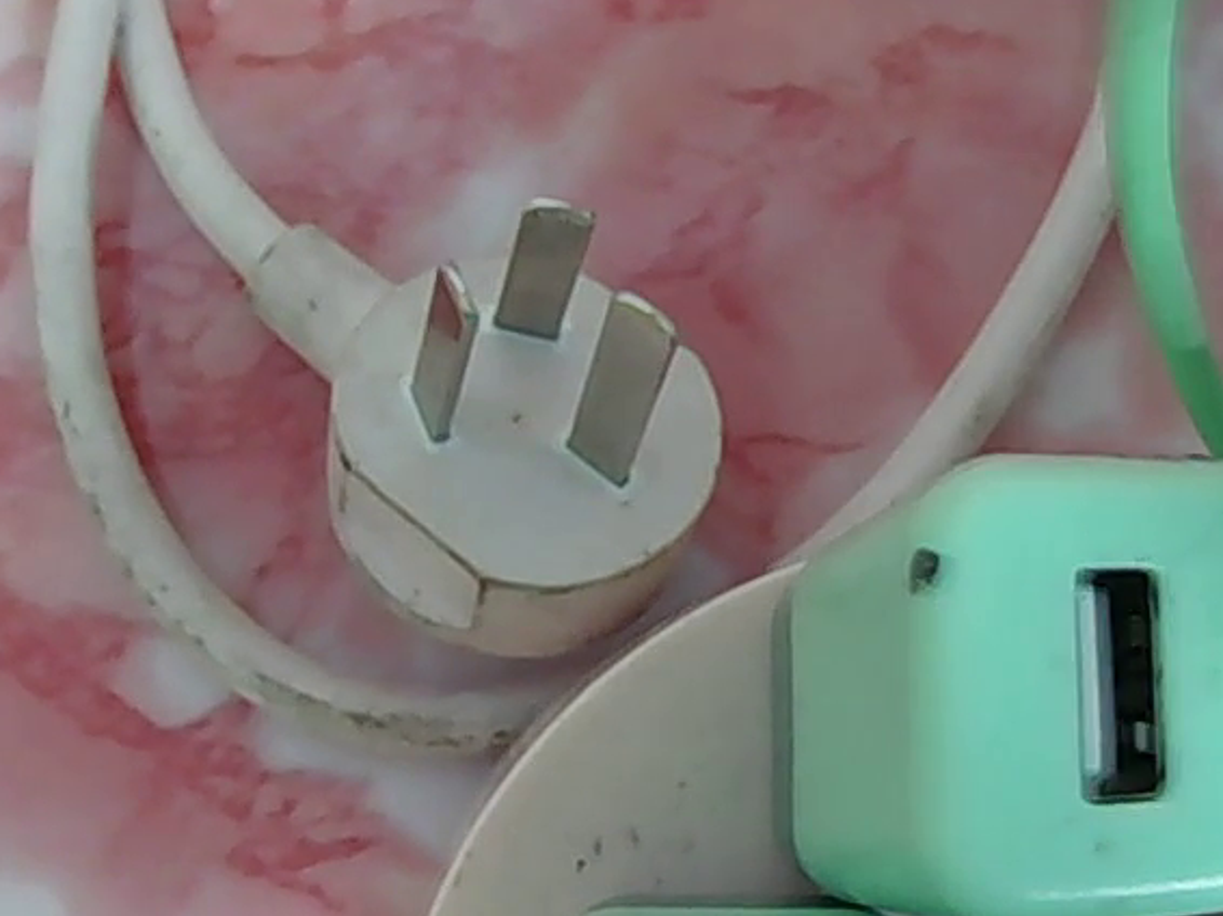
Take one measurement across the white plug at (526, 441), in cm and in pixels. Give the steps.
Actual span ≈ 3.6 cm
Edges: (359, 568), (672, 331)
Span in the image = √((672 - 359)² + (568 - 331)²) = 393 px
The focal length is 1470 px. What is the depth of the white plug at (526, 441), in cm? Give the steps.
Depth = focal length · actual span / span in the image = 1470 · 3.6 / 393 = 13.5 cm
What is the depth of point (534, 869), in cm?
10.6
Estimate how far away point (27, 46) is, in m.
0.152
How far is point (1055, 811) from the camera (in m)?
0.073
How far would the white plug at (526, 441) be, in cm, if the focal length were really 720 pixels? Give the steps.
Depth = focal length · actual span / span in the image = 720 · 3.6 / 393 = 6.6 cm
